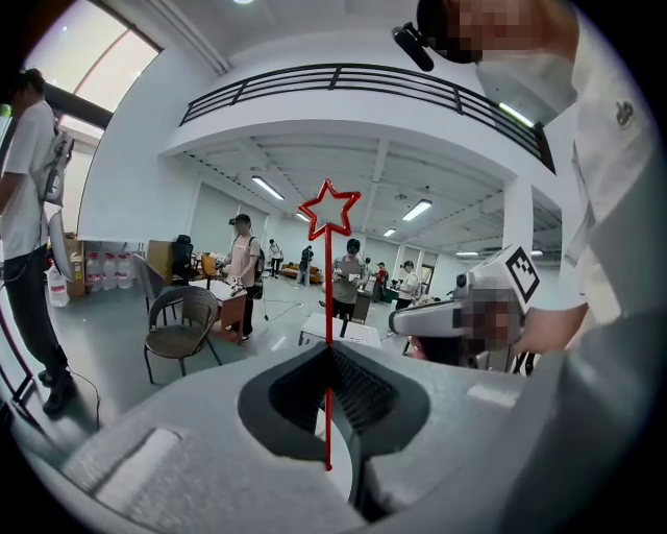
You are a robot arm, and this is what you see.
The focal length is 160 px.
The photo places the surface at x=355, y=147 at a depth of 1.80 meters.
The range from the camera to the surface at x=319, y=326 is 1.35 meters.
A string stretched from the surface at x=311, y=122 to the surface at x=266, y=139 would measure 1.12 meters.
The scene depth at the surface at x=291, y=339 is 2.28 meters.
